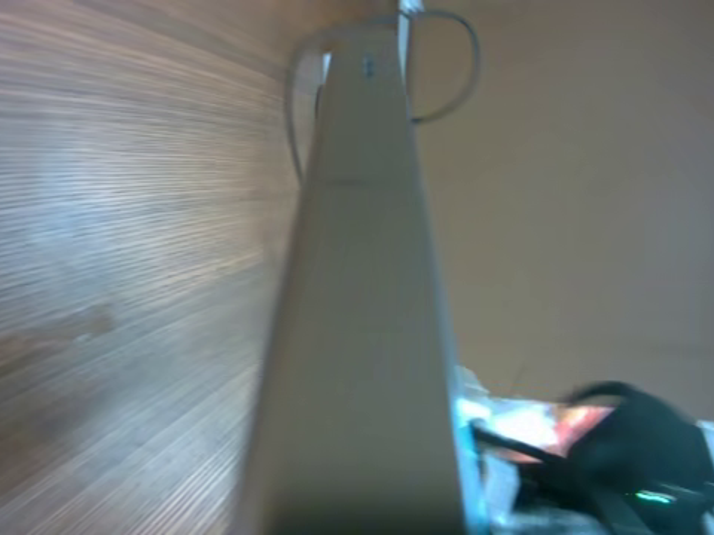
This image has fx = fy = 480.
Nearer to camera: pixel (258, 323), or pixel (626, 373)?
Answer:
Pixel (258, 323).
Nearer to camera: pixel (133, 471), or pixel (24, 370)?
Answer:
Pixel (24, 370).
Nearer to camera: pixel (165, 57), or pixel (684, 489)?
Answer:
Pixel (684, 489).
How far is pixel (631, 409) from me, looking through this camera?
Answer:
~26.4 centimeters.
need distance pixel (631, 409) to pixel (133, 471)
Answer:
~28.2 centimeters.
need distance pixel (626, 373) to pixel (258, 323)
Answer:
~78.0 centimeters.
Work out how far pixel (684, 489) is from pixel (165, 57).
Answer:
~36.2 centimeters.
